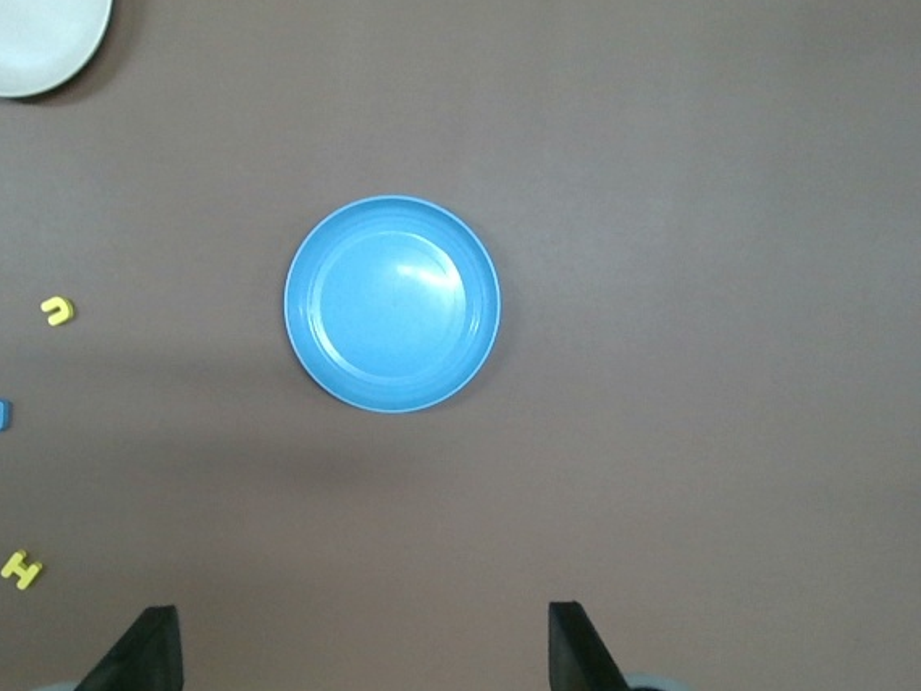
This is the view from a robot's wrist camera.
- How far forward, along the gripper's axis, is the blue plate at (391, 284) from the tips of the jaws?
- 0.436 m
